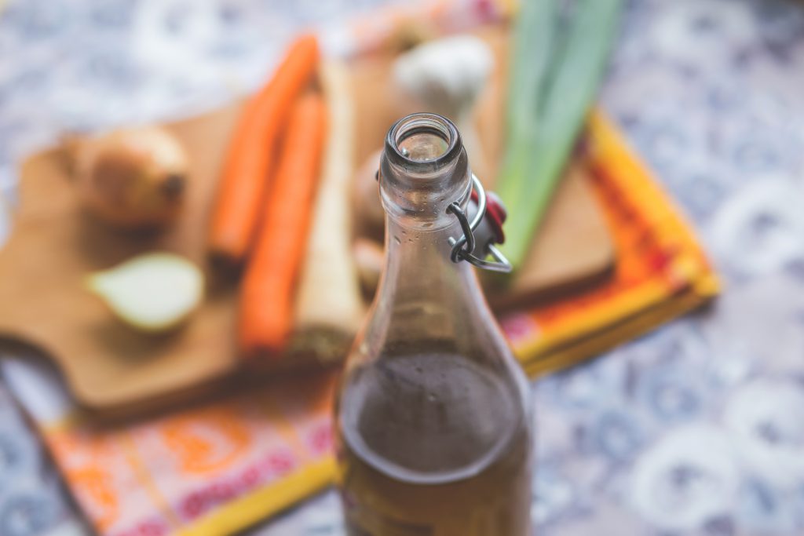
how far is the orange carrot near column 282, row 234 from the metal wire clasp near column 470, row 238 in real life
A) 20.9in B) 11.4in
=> B
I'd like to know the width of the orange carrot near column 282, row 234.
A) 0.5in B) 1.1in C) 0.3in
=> B
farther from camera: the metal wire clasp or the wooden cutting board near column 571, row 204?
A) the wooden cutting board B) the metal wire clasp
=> A
